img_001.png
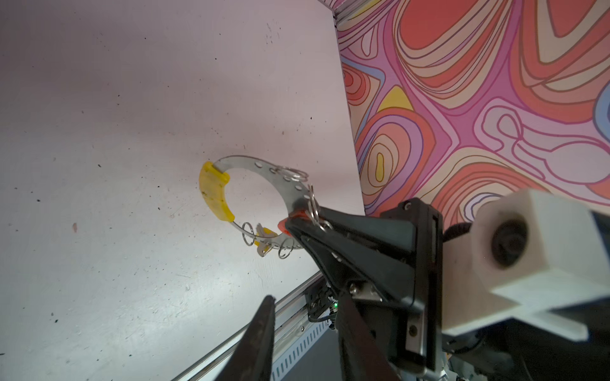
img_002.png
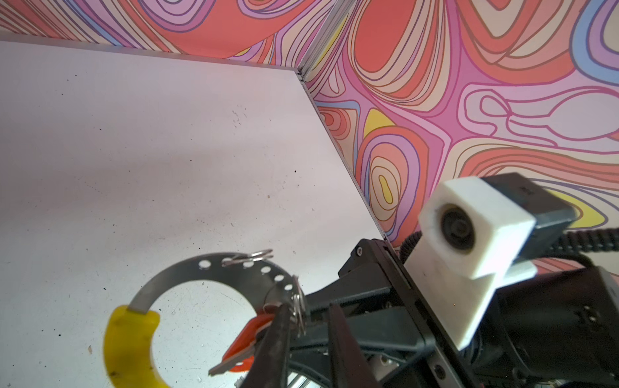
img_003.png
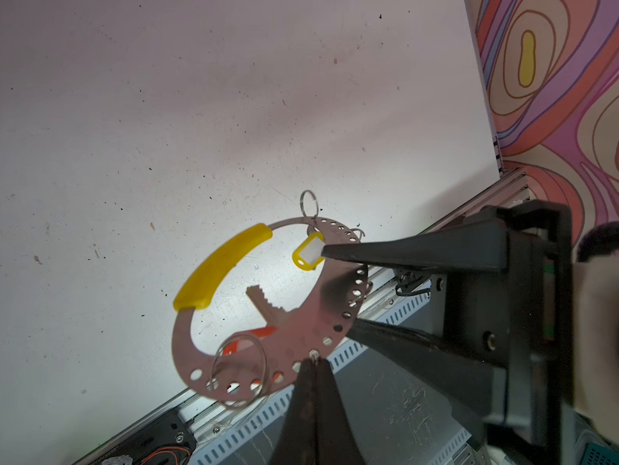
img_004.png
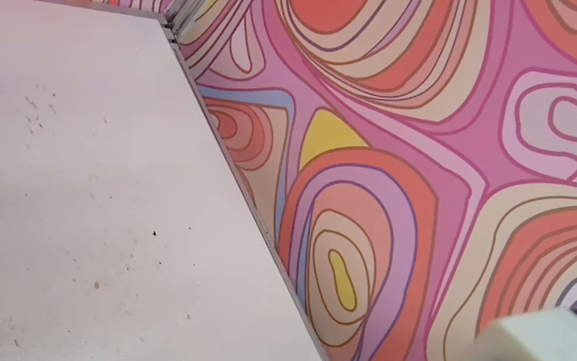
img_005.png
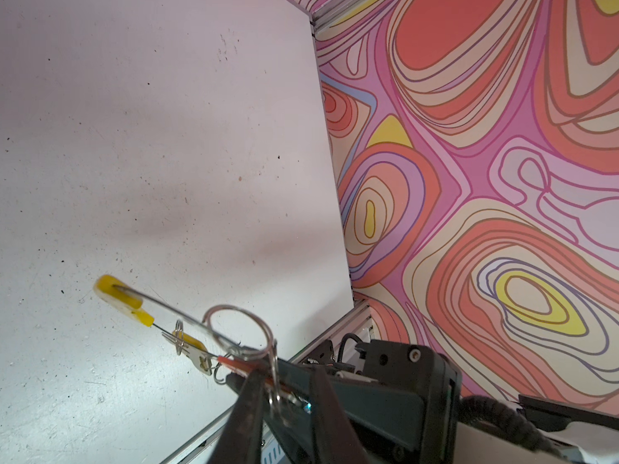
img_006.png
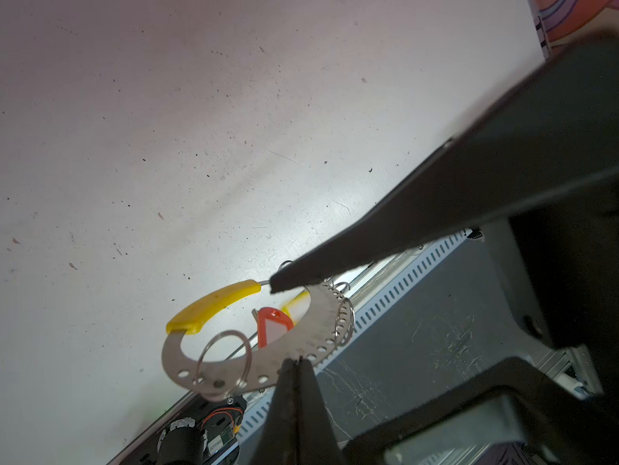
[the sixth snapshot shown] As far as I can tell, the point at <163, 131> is 322 millimetres from the camera.
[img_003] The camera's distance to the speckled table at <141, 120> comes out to 331 millimetres.
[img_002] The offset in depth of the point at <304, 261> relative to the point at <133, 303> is 437 millimetres.
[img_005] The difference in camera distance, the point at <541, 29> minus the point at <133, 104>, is 191 millimetres.
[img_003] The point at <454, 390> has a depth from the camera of 102 millimetres.
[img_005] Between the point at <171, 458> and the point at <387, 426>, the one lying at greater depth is the point at <171, 458>.
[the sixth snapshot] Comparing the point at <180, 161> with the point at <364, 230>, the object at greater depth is the point at <180, 161>.
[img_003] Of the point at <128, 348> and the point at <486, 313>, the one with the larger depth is the point at <128, 348>.
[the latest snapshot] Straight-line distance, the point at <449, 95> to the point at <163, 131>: 438 millimetres.
